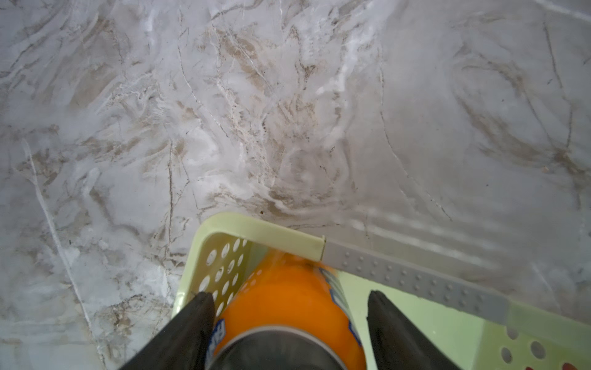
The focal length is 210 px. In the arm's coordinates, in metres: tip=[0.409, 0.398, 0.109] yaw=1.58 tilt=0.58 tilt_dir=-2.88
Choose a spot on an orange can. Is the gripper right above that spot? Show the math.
Orange can: pixel (284, 325)
Spot straight below the gripper: (292, 302)
Error right in the image ≈ 0.001 m
Error up in the image ≈ 0.004 m
Image right, in the arm's axes = (cos(yaw), sin(yaw)) = (cos(1.58), sin(1.58)) = (-0.009, 1.000)
Image up, in the arm's axes = (-sin(yaw), cos(yaw)) = (-1.000, -0.009)
Move = error right * image right + error up * image up = 0.001 * (-0.009, 1.000) + 0.004 * (-1.000, -0.009) = (-0.004, 0.001) m
Goal = tip + move = (0.409, 0.398) + (-0.004, 0.001) = (0.405, 0.399) m
Distance to move = sqrt((-0.004)^2 + 0.001^2) = 0.004 m
Lined up (within 0.02 m)? 0.004 < 0.02, so yes
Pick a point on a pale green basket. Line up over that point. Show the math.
Pale green basket: pixel (214, 266)
Spot straight below the gripper: (292, 302)
Error right in the image ≈ -0.052 m
Error up in the image ≈ 0.006 m
Image right, in the arm's axes = (cos(yaw), sin(yaw)) = (cos(1.58), sin(1.58)) = (-0.009, 1.000)
Image up, in the arm's axes = (-sin(yaw), cos(yaw)) = (-1.000, -0.009)
Move = error right * image right + error up * image up = -0.052 * (-0.009, 1.000) + 0.006 * (-1.000, -0.009) = (-0.006, -0.052) m
Goal = tip + move = (0.409, 0.398) + (-0.006, -0.052) = (0.403, 0.346) m
Distance to move = sqrt((-0.006)^2 + (-0.052)^2) = 0.052 m
Lined up before moving (within 0.02 m)? 0.052 >= 0.02, so no
